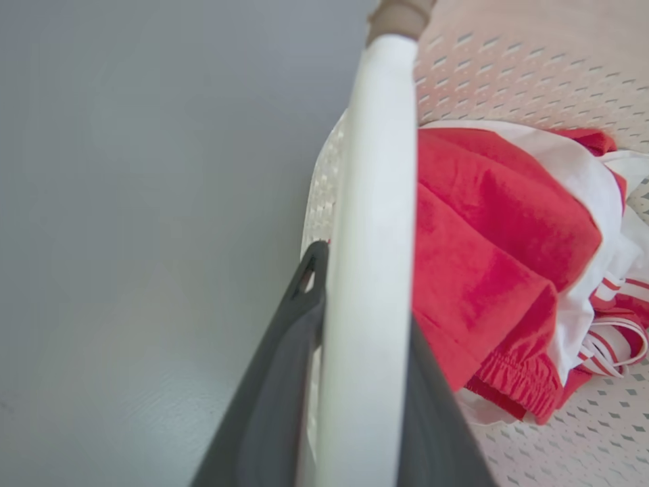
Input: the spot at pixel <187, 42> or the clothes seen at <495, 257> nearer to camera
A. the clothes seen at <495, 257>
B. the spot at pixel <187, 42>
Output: A
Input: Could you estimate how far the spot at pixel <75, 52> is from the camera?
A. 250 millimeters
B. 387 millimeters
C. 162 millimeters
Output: C
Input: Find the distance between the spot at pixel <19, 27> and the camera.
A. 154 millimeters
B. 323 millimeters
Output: A
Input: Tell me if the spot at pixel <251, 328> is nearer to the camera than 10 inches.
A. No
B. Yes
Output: B
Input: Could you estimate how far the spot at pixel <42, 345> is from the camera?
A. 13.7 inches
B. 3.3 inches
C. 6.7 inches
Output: C
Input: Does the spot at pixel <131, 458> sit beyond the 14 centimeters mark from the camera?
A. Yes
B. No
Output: A
